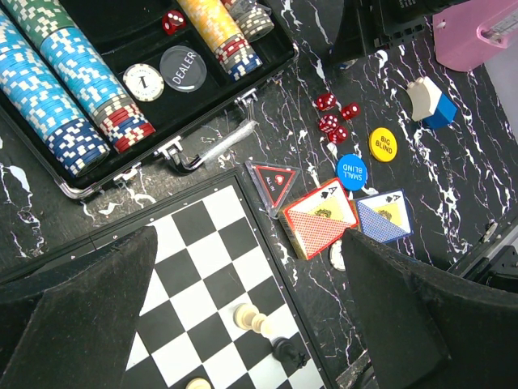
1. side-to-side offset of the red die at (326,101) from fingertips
Roughly 0.10 metres right for the red die at (326,101).
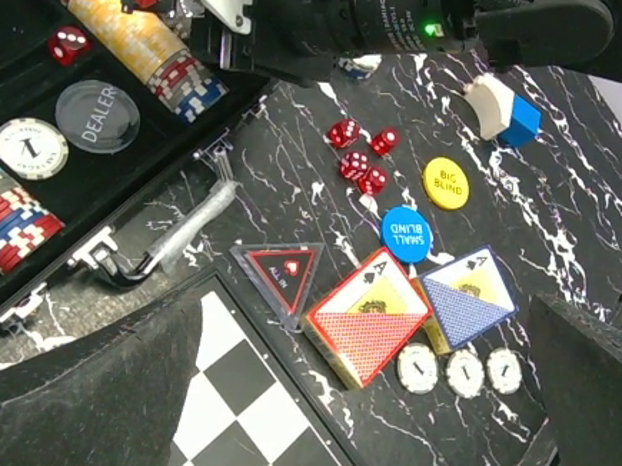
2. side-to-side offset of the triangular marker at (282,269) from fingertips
Roughly 0.06 metres left for the triangular marker at (282,269).
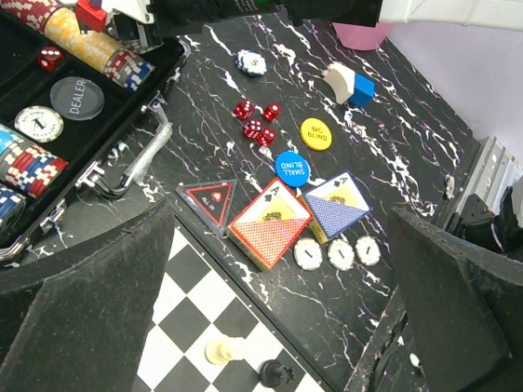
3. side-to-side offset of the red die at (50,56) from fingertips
Roughly 0.24 metres left for the red die at (50,56).
